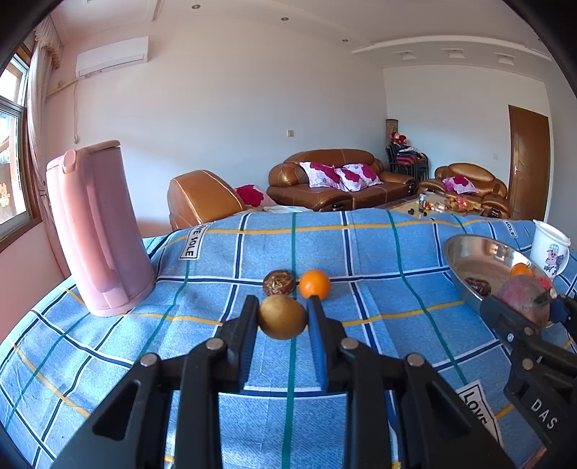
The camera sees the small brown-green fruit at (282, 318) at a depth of 10.5 centimetres.
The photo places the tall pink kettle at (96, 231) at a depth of 16.4 centimetres.
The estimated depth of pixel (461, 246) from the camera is 26.8 centimetres.
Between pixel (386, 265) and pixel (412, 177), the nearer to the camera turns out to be pixel (386, 265).
